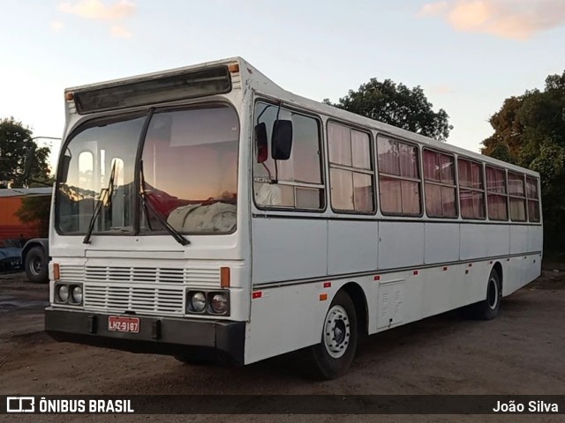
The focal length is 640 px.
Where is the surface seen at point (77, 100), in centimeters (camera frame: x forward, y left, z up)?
(652, 210, 114)

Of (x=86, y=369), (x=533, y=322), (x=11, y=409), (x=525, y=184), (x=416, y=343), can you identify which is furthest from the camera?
(x=525, y=184)

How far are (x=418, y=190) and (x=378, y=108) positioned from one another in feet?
67.9

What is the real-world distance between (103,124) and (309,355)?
10.1 feet

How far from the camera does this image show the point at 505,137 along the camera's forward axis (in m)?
33.5

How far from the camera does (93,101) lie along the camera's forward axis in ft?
21.0

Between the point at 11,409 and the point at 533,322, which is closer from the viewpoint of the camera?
the point at 11,409

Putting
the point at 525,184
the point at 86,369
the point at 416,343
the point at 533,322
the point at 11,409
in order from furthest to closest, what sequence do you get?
the point at 525,184 > the point at 533,322 > the point at 416,343 > the point at 86,369 > the point at 11,409

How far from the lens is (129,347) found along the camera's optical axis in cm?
569

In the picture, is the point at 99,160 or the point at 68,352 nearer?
the point at 99,160

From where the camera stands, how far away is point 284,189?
6.04 m

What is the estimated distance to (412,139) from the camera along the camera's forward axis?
344 inches

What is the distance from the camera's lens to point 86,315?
5887 mm

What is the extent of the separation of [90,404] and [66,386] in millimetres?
756

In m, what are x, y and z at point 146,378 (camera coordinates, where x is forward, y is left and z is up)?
(6.82, 1.46, -1.79)

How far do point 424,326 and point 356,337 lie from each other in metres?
3.88

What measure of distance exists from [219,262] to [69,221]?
1.90m

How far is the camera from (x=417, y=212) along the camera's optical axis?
28.4ft

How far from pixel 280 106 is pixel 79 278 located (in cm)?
253

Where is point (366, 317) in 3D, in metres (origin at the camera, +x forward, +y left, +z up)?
(7.29, -0.96, -1.22)

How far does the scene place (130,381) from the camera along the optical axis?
6.71 metres

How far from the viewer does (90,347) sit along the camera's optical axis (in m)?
8.47

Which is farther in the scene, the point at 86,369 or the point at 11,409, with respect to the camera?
the point at 86,369
